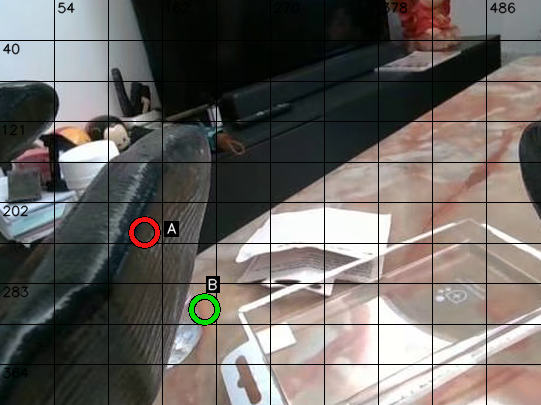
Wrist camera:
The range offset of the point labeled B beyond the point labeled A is twenty-seven centimetres.
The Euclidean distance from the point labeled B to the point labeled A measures twenty-eight centimetres.
